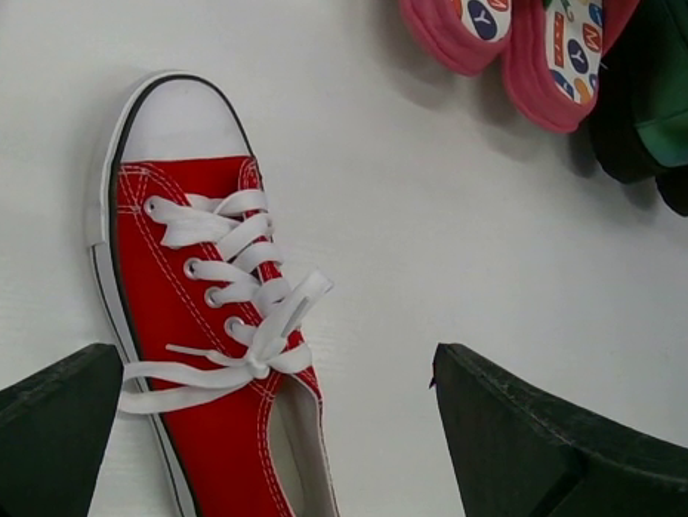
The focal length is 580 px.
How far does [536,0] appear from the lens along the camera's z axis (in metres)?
0.426

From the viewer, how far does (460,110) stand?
1.501 feet

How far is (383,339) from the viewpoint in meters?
0.371

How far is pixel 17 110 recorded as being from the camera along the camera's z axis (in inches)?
10.46

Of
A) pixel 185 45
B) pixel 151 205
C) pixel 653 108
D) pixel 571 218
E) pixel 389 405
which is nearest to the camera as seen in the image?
pixel 151 205

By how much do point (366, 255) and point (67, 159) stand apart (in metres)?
0.186

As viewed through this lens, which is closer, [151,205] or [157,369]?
[157,369]

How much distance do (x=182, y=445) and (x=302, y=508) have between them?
62 millimetres

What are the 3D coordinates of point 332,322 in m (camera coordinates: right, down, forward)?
(-0.008, 0.039, 0.350)

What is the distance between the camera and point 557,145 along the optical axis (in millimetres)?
525

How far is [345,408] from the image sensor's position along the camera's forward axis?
34.5 cm

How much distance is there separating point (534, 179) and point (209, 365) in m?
0.350

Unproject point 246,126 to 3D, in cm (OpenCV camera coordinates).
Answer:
(-5.8, -7.7, 34.0)

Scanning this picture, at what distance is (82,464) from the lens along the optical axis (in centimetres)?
11.9

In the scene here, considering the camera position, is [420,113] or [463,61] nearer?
[463,61]

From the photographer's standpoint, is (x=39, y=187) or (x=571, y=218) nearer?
(x=39, y=187)

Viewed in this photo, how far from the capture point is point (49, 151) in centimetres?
27.1

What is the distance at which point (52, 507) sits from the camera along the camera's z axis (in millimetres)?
103

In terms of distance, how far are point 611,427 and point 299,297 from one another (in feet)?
0.496

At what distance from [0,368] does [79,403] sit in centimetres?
15.5

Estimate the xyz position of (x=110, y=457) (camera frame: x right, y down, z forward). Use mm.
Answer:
(-110, 94, 260)

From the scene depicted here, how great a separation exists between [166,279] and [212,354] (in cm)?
4.2

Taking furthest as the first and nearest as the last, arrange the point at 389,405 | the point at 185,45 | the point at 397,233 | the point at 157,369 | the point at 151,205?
the point at 397,233 → the point at 389,405 → the point at 185,45 → the point at 151,205 → the point at 157,369
